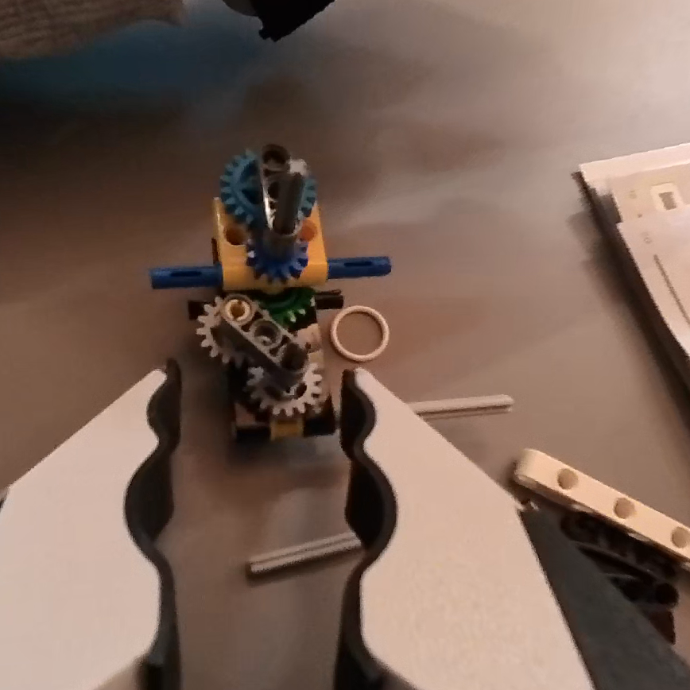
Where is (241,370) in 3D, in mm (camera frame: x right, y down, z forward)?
(-26, 7, 152)

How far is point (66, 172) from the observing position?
0.182 metres

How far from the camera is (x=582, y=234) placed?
0.212 m

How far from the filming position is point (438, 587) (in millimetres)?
78

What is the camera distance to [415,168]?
0.208m

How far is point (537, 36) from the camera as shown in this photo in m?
0.240

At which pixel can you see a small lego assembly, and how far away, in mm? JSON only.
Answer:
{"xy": [269, 301], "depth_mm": 152}

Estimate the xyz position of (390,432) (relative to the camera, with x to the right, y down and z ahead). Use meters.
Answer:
(0.007, 0.015, 0.109)

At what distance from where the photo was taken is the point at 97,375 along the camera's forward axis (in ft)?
0.527

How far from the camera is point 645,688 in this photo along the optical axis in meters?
0.068

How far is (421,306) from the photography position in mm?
190

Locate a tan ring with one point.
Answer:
(360, 331)

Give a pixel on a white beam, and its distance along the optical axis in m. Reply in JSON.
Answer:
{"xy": [645, 525], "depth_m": 0.170}

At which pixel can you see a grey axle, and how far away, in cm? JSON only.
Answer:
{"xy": [302, 556], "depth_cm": 15.0}
